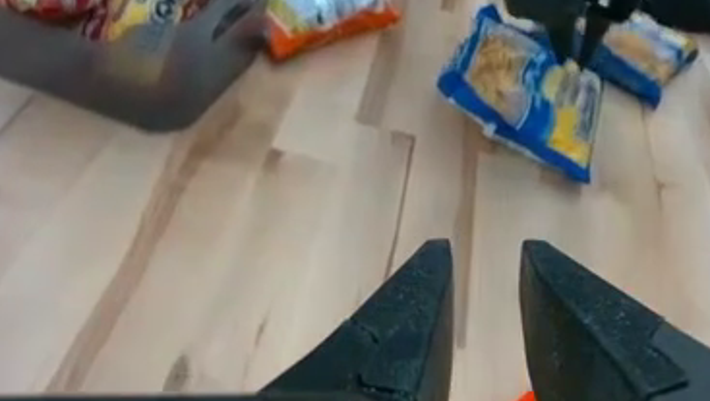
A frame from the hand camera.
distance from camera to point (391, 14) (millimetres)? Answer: 500mm
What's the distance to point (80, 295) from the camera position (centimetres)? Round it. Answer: 31cm
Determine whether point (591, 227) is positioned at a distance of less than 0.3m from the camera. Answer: No
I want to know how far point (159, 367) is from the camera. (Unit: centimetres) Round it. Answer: 29cm
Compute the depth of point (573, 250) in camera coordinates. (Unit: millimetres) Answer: 373mm
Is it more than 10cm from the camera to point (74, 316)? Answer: Yes
